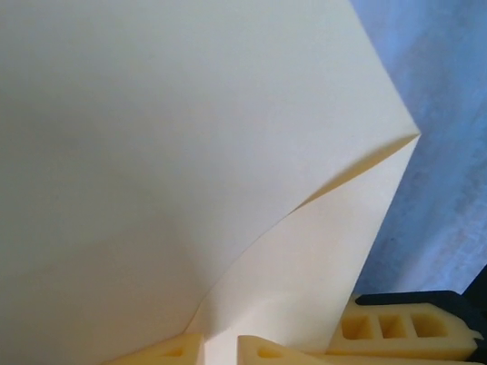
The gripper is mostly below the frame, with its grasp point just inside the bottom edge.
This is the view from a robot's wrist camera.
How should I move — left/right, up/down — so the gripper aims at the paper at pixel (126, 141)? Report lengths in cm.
left 1.7, up 5.7
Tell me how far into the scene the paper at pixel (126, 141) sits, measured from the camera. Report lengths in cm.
6.2
